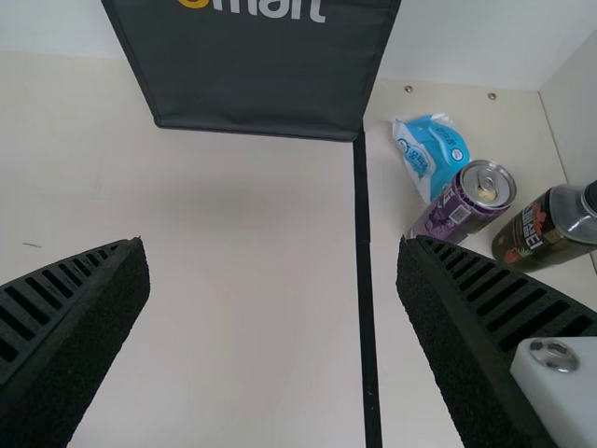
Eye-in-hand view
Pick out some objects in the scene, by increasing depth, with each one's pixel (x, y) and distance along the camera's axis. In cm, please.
- purple soda can: [481, 191]; 33.9 cm
- dark plastic bottle: [559, 227]; 36.5 cm
- black fabric bag: [300, 68]; 42.3 cm
- blue wipes packet: [433, 151]; 47.2 cm

